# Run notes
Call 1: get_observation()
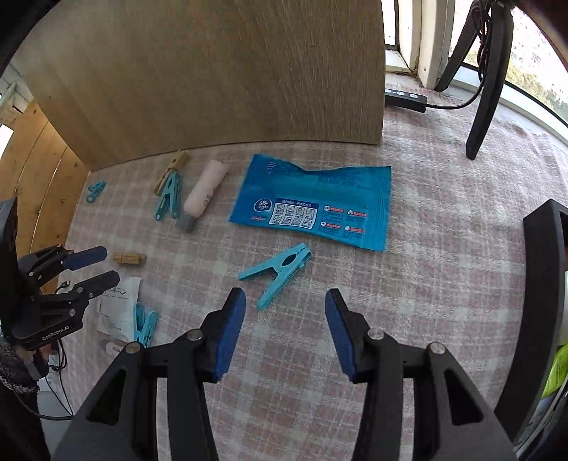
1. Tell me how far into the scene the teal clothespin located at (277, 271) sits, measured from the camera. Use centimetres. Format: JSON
{"value_cm": 14.6}
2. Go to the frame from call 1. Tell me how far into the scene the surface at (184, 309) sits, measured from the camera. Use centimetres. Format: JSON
{"value_cm": 17.0}
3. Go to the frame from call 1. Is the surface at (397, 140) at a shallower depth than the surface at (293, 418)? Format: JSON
{"value": false}
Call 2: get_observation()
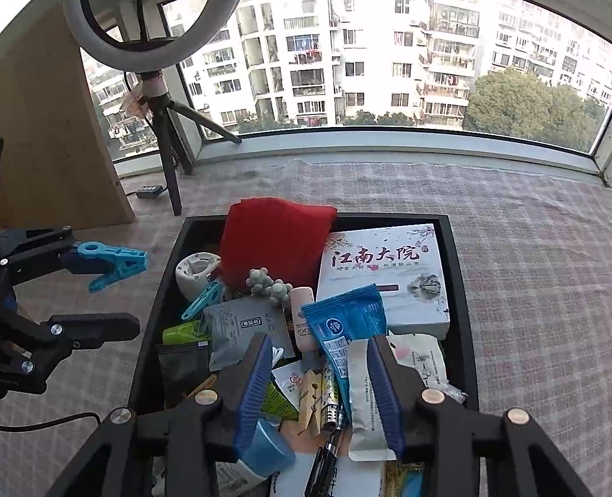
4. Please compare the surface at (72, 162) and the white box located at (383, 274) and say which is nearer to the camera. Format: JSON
{"value": "white box located at (383, 274)"}
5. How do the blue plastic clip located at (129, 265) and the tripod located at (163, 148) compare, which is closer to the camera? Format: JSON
{"value": "blue plastic clip"}
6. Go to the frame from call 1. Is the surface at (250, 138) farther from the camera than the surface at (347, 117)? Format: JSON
{"value": true}
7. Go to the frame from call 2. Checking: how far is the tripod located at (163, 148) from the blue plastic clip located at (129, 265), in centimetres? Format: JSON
{"value_cm": 26.7}
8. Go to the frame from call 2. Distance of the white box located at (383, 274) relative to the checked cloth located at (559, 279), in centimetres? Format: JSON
{"value_cm": 27.0}
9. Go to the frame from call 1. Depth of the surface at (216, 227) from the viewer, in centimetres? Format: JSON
{"value_cm": 18.4}
